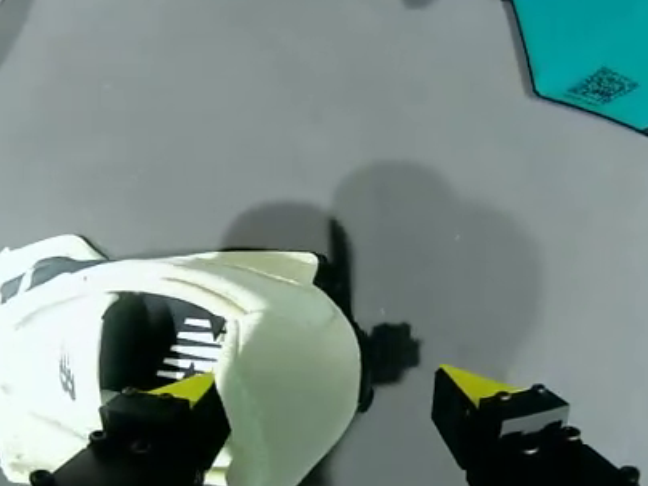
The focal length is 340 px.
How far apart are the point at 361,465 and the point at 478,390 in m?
0.137

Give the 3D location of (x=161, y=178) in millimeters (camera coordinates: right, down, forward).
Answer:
(-97, -38, 184)

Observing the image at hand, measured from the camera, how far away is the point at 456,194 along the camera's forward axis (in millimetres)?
183

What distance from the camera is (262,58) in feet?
0.614

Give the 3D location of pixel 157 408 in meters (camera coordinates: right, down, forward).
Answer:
(-0.041, 0.040, 0.069)

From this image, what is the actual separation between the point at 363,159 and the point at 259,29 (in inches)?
4.47

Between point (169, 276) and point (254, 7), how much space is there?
0.640 ft

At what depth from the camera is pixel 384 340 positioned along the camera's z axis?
0.588 feet

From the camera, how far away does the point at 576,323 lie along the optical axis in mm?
179

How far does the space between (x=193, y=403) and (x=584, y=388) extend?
0.830 feet

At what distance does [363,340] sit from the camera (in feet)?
0.585

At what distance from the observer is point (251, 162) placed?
0.603 feet

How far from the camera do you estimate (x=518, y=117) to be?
186mm

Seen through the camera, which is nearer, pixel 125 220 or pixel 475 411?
pixel 475 411

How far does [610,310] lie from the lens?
0.180m

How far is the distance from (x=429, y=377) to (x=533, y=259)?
0.317 ft

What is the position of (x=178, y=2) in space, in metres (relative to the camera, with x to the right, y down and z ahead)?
(-0.109, -0.179, 0.190)

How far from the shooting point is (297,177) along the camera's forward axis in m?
0.184

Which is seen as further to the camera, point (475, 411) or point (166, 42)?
point (166, 42)

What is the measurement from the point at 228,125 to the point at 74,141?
12.0 cm

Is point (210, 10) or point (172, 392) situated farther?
point (210, 10)
